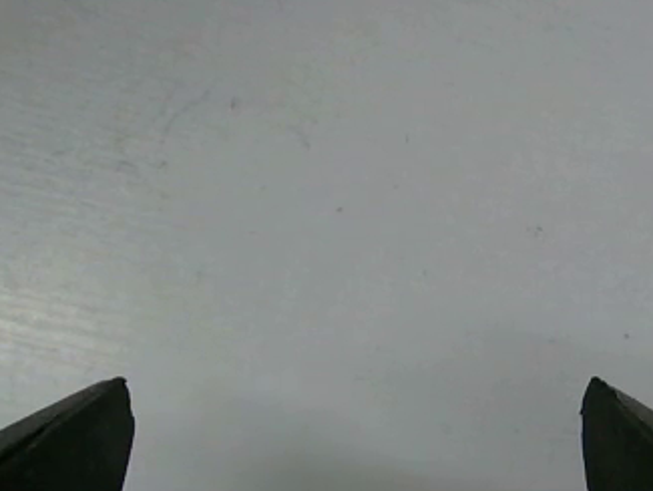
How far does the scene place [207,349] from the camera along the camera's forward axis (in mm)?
218

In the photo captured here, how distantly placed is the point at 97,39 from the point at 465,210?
4.82 inches

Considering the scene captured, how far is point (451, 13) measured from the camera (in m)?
0.270

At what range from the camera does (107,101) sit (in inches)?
9.46

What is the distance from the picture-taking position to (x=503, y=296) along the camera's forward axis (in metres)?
0.236

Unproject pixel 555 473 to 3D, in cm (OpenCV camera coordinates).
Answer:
(6.6, 6.6, 21.9)

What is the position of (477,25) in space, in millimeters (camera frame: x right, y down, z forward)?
(51, -74, 270)

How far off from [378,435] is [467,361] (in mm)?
34

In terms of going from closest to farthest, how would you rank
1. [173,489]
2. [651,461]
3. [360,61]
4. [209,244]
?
[651,461], [173,489], [209,244], [360,61]

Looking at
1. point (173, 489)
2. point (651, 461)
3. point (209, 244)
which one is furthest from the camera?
point (209, 244)

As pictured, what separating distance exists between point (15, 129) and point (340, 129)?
9.4cm

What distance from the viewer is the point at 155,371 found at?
21.4cm

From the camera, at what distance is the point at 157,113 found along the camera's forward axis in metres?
0.241

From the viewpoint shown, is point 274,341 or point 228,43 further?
point 228,43

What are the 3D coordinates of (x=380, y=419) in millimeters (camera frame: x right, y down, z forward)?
(15, 49, 218)

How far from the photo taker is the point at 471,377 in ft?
0.740

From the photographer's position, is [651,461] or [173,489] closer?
[651,461]

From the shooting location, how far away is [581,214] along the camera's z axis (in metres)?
0.250

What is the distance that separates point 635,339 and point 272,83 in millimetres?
138

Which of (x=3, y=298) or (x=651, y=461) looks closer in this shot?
(x=651, y=461)

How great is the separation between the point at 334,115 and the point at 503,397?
0.329 feet

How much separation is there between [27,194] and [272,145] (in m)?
0.070

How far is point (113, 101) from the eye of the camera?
0.789ft
